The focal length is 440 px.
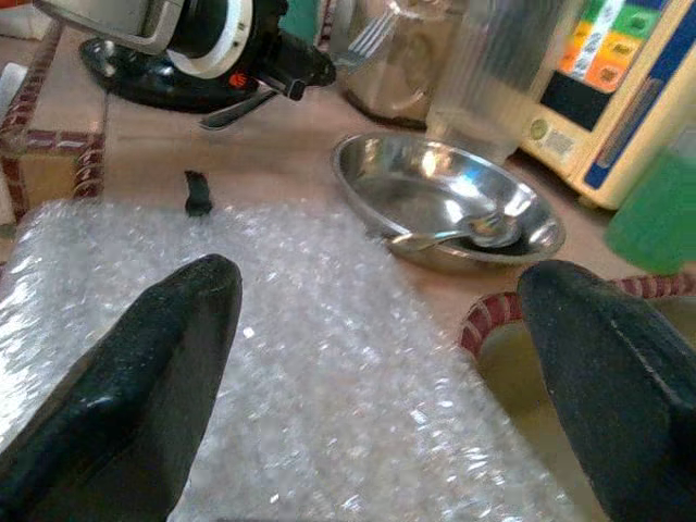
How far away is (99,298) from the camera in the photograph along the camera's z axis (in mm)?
169

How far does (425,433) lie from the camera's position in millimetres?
152

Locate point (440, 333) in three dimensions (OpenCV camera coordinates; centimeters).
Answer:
(4.2, 3.5, 19.8)

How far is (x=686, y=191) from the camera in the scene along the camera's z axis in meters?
0.308

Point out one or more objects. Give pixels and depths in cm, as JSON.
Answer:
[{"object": "bowl", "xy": [447, 201], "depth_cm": 34.4}]

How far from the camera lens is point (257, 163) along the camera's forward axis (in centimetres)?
32.1

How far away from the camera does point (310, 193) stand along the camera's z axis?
30.5 cm

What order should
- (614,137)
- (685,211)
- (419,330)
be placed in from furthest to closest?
(614,137) > (685,211) > (419,330)

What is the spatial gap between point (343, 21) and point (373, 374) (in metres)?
0.463

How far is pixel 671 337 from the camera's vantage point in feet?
0.215

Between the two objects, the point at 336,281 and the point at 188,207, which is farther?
the point at 188,207

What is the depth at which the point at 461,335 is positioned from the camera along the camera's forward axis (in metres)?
0.229

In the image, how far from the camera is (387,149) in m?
0.347

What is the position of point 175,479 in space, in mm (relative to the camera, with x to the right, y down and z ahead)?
(-27, 35, 67)

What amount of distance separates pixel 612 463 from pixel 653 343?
0.021 m

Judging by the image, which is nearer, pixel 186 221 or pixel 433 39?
pixel 186 221

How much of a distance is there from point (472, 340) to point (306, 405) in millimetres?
116

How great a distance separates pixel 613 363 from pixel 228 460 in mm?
108
